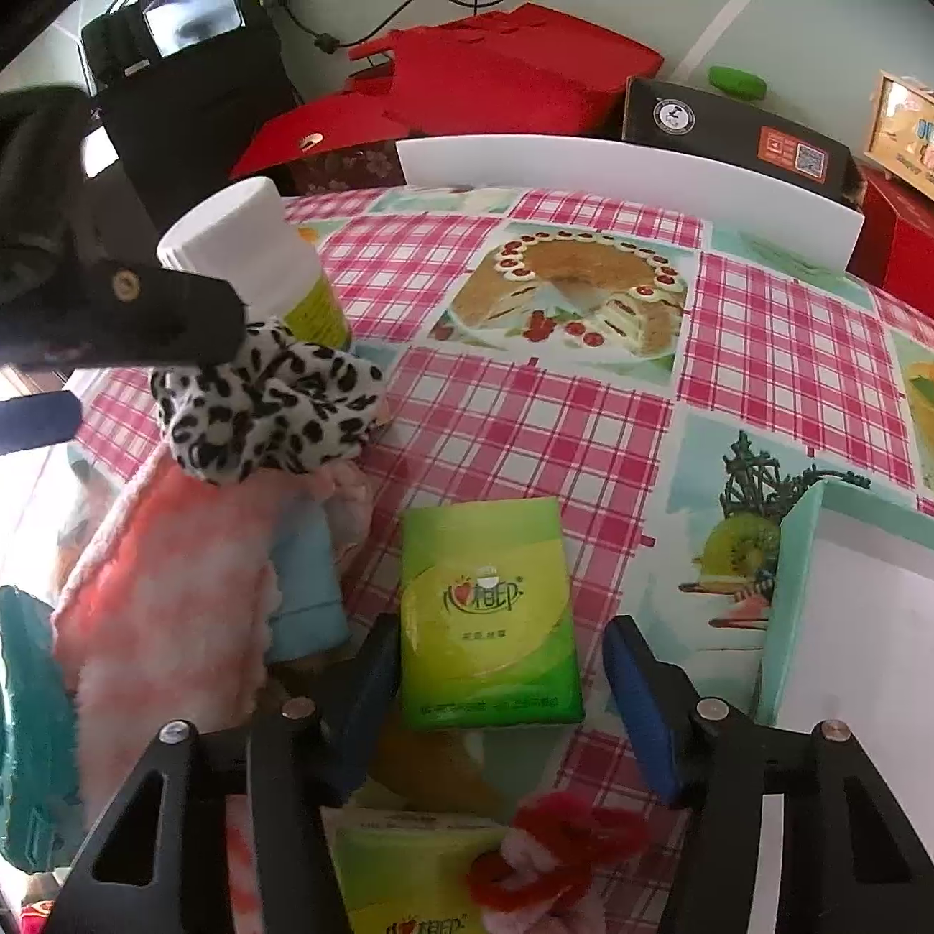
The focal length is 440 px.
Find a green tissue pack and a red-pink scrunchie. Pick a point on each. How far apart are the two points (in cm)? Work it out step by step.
Green tissue pack: at (485, 611), depth ~ 11.3 cm
Red-pink scrunchie: at (555, 848), depth ~ 7.3 cm
Gap across the image ~ 4.8 cm
Depth gap = 11.3 - 7.3 = 4.0 cm
Total distance = sqrt(gap across the image**2 + depth gap**2) = sqrt(4.8**2 + 4.0**2) = 6.2 cm
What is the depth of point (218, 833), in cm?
5.2
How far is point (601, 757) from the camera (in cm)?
10.9
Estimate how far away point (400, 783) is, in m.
0.110
